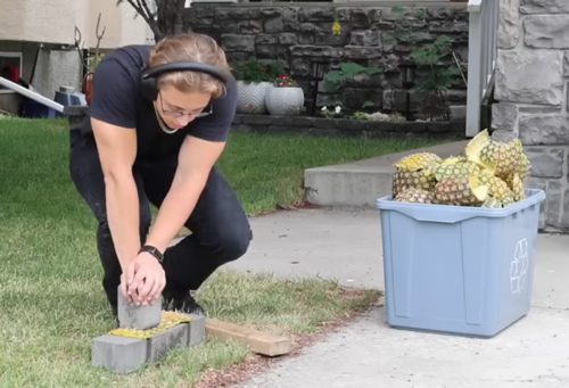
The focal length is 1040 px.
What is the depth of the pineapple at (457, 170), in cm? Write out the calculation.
Opposite edges: (434, 175), (479, 166)
Physical span ≈ 17.8 cm
Apparent span = √((479 - 434)² + (175 - 166)²) = 46 px
Depth = focal length · physical span / apparent span = 1040 · 17.8 / 46 = 402.4 cm
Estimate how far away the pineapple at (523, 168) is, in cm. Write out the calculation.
Opposite edges: (525, 153), (520, 179)
Physical span ≈ 10.2 cm
Apparent span = √((525 - 520)² + (179 - 153)²) = 26 px
Depth = focal length · physical span / apparent span = 1040 · 10.2 / 26 = 408.0 cm
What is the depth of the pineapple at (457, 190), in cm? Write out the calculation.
Opposite edges: (434, 190), (488, 190)
Physical span ≈ 20.2 cm
Apparent span = 488 - 434 = 54 px
Depth = focal length · physical span / apparent span = 1040 · 20.2 / 54 = 389.0 cm
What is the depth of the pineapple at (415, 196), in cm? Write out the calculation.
Opposite edges: (395, 196), (432, 198)
Physical span ≈ 14.4 cm
Apparent span = √((432 - 395)² + (198 - 196)²) = 37 px
Depth = focal length · physical span / apparent span = 1040 · 14.4 / 37 = 404.8 cm
